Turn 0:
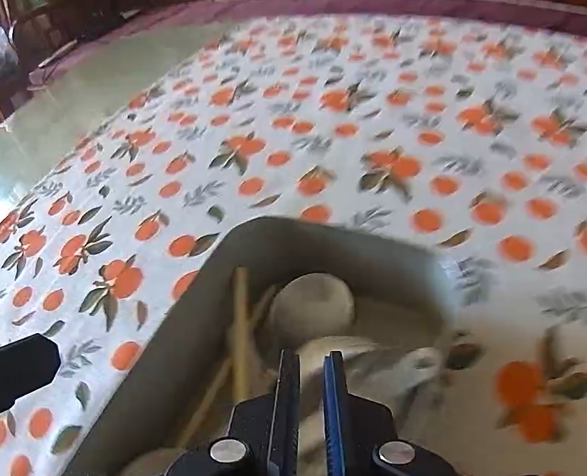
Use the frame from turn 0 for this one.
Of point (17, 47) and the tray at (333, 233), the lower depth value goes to the tray at (333, 233).
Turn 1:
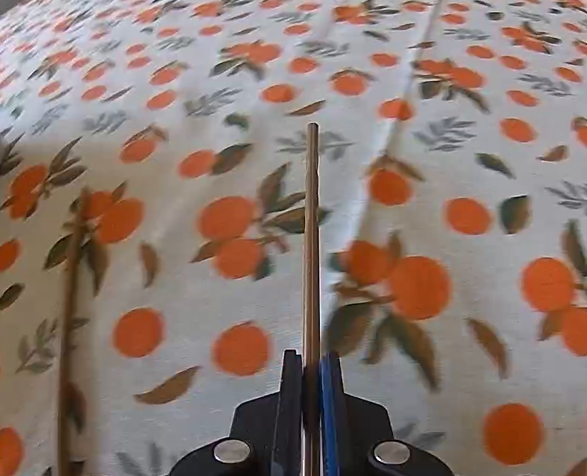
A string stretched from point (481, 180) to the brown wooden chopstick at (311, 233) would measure nine centimetres.
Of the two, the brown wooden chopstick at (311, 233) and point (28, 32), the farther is point (28, 32).
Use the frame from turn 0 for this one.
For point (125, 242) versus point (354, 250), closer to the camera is point (354, 250).
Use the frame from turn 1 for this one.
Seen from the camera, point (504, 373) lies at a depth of thirteen centimetres.
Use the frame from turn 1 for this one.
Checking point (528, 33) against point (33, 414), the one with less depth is point (33, 414).
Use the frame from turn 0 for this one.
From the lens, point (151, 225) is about thirty-five centimetres away.
